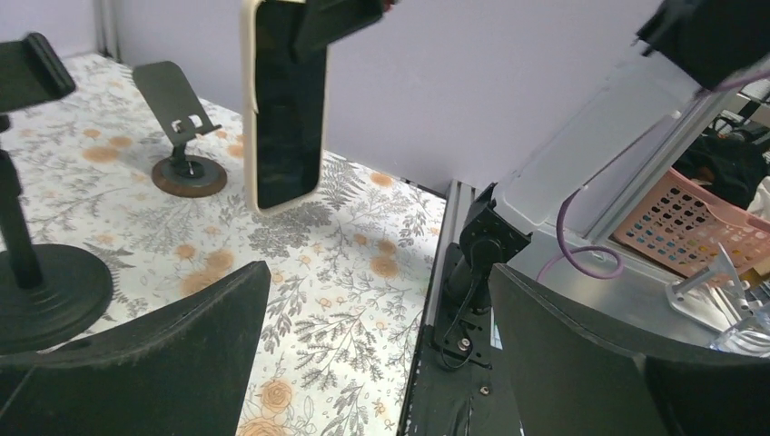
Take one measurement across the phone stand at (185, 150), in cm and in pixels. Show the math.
Physical span ~ 17.1 cm
Endpoints: (169, 62), (195, 198)
Span in the image = sqrt((195 - 169)**2 + (198 - 62)**2) = 138 px
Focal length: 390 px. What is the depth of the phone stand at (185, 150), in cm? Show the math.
Depth = focal length * physical span / span in the image = 390 * 17.1 / 138 = 48.3 cm
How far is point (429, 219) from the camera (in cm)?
64.5
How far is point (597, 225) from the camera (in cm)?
75.5
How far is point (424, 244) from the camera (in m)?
0.588
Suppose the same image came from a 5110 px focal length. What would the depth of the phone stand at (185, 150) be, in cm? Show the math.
Depth = focal length * physical span / span in the image = 5110 * 17.1 / 138 = 633.2 cm
